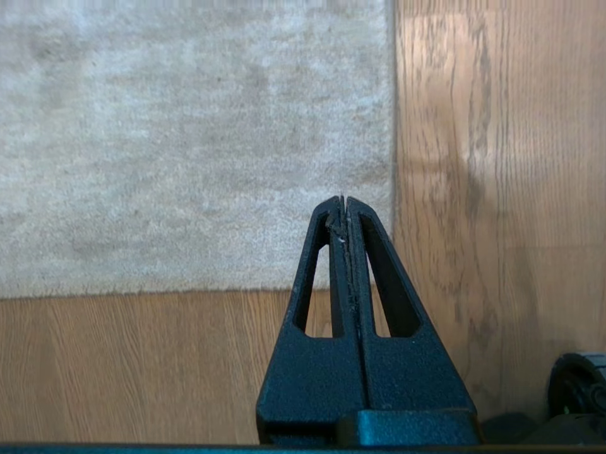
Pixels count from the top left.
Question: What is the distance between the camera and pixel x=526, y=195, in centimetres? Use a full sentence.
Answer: Relative to the camera, pixel x=526, y=195 sits at a depth of 53.1 cm.

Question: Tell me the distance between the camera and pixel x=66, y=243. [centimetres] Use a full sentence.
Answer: The depth at pixel x=66, y=243 is 56.8 cm.

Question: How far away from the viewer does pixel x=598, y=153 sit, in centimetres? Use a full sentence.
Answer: In camera coordinates, pixel x=598, y=153 has a depth of 51.8 cm.

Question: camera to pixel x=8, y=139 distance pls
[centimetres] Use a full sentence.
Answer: The range from the camera to pixel x=8, y=139 is 55.2 cm.

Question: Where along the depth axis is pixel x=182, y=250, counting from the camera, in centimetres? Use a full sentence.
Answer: Relative to the camera, pixel x=182, y=250 sits at a depth of 55.7 cm.

